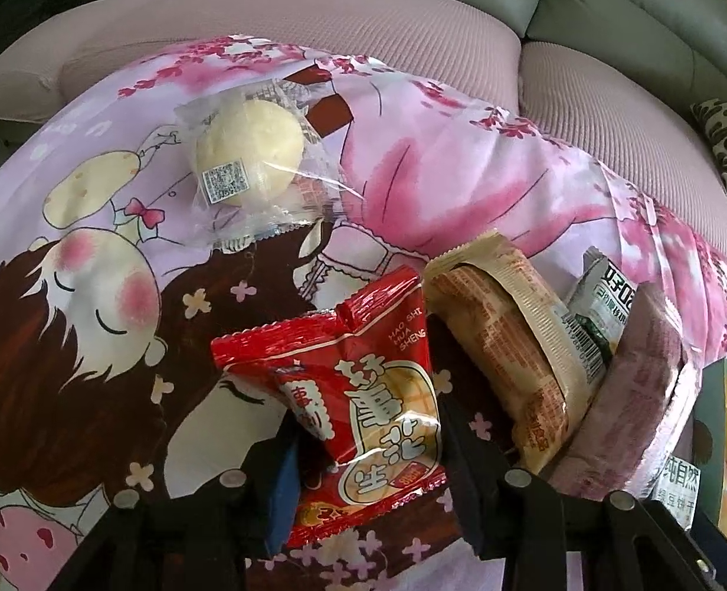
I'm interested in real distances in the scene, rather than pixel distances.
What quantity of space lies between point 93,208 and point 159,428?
0.126 meters

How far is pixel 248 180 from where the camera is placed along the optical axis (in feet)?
0.454

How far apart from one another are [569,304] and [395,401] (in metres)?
0.113

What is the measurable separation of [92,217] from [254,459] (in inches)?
6.31

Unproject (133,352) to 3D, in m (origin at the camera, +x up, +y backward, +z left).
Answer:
(-0.023, -0.129, 0.097)

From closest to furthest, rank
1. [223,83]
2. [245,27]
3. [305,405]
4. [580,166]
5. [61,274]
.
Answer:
[305,405], [61,274], [223,83], [580,166], [245,27]

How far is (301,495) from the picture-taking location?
9.2 cm

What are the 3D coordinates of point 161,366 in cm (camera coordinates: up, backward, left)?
(-2.8, -13.0, 8.3)

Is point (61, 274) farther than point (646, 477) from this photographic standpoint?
Yes

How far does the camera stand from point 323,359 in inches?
3.95

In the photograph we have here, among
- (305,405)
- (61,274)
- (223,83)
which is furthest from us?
(223,83)

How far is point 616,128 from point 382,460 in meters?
0.470

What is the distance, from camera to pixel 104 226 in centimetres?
15.0

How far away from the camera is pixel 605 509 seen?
2.25 inches

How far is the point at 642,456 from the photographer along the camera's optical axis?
92 millimetres

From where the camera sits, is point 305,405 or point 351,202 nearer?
point 305,405

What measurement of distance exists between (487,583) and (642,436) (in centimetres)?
8.3

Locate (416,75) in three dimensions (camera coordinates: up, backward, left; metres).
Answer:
(0.218, -0.309, -0.051)

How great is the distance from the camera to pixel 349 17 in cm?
37.3

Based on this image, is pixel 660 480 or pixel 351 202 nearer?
pixel 660 480

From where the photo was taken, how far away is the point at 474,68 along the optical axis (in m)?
0.356

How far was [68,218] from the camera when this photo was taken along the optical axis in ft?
0.488

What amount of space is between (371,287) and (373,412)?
0.039 meters
